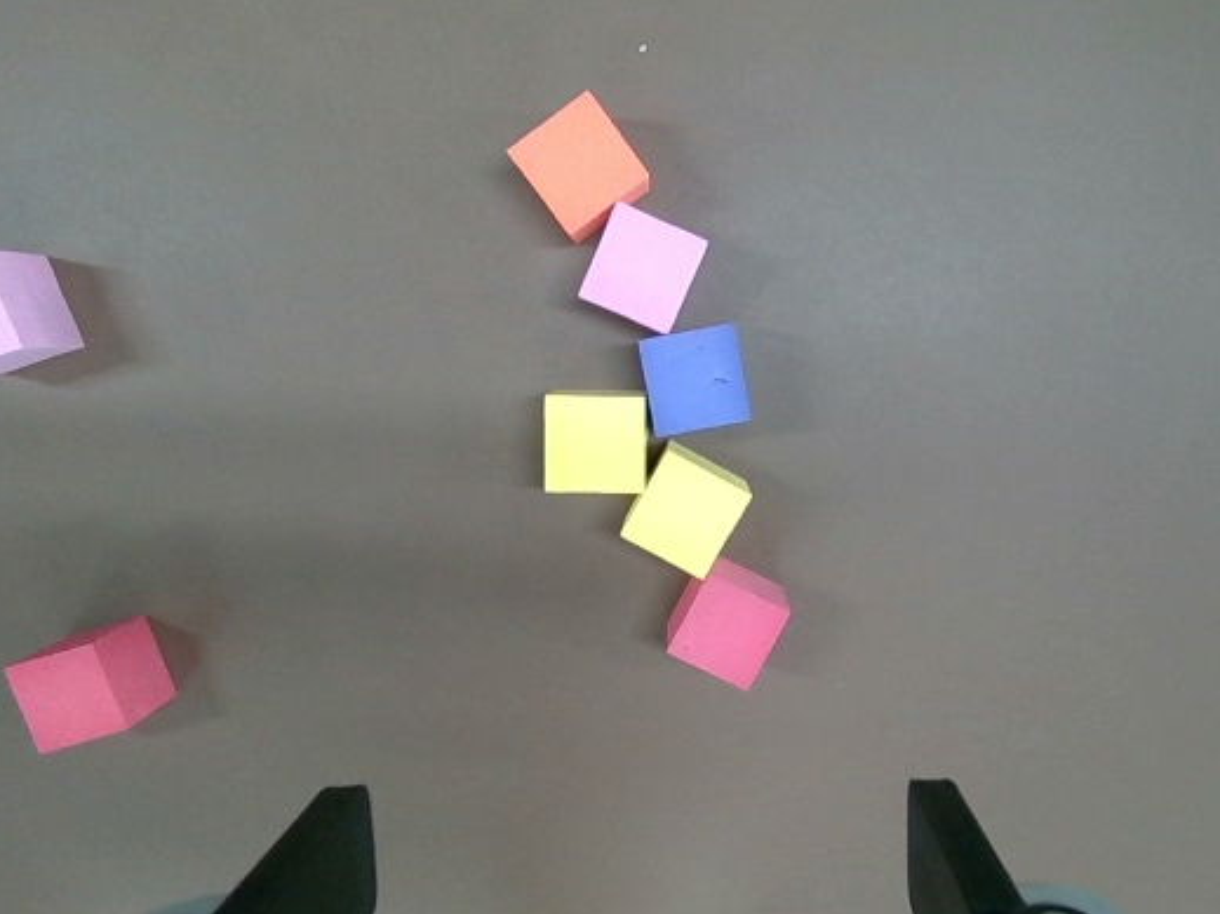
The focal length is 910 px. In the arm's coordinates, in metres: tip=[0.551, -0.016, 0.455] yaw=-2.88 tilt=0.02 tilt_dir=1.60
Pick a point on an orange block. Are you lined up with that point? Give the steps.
Orange block: at (579, 160)
Where the gripper would land: (680, 478)
Offset right in the image ≈ -0.055 m
Offset up in the image ≈ 0.189 m
Image right, in the arm's axes = (cos(yaw), sin(yaw)) = (cos(-2.88), sin(-2.88)) = (-0.966, -0.259)
Image up, in the arm's axes = (-sin(yaw), cos(yaw)) = (0.259, -0.966)
Move = offset right × image right + offset up × image up = -0.055 × (-0.966, -0.259) + 0.189 × (0.259, -0.966) = (0.102, -0.168) m
Goal = tip + move = (0.551, -0.016) + (0.102, -0.168) = (0.653, -0.184) m
Length of the move = √(0.102² + (-0.168)²) = 0.197 m
Lined up (within 0.02 m)? 0.197 ≥ 0.02, so no
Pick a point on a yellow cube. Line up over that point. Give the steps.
Yellow cube: at (692, 501)
Where the gripper would land: (680, 478)
Offset right in the image ≈ 0.007 m
Offset up in the image ≈ -0.014 m
Image right, in the arm's axes = (cos(yaw), sin(yaw)) = (cos(-2.88), sin(-2.88)) = (-0.966, -0.259)
Image up, in the arm's axes = (-sin(yaw), cos(yaw)) = (0.259, -0.966)
Move = offset right × image right + offset up × image up = 0.007 × (-0.966, -0.259) + (-0.014) × (0.259, -0.966) = (-0.010, 0.012) m
Goal = tip + move = (0.551, -0.016) + (-0.010, 0.012) = (0.541, -0.004) m
Length of the move = √((-0.010)² + 0.012²) = 0.016 m
Lined up before the move (within 0.02 m)? 0.016 < 0.02, so yes
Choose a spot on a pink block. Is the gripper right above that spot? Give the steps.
Pink block: at (645, 259)
Where the gripper would land: (680, 478)
Offset right in the image ≈ -0.018 m
Offset up in the image ≈ 0.132 m
Image right, in the arm's axes = (cos(yaw), sin(yaw)) = (cos(-2.88), sin(-2.88)) = (-0.966, -0.259)
Image up, in the arm's axes = (-sin(yaw), cos(yaw)) = (0.259, -0.966)
Move = offset right × image right + offset up × image up = -0.018 × (-0.966, -0.259) + 0.132 × (0.259, -0.966) = (0.052, -0.123) m
Goal = tip + move = (0.551, -0.016) + (0.052, -0.123) = (0.603, -0.139) m
Length of the move = √(0.052² + (-0.123)²) = 0.134 m
Lined up (within 0.02 m)? 0.134 ≥ 0.02, so no
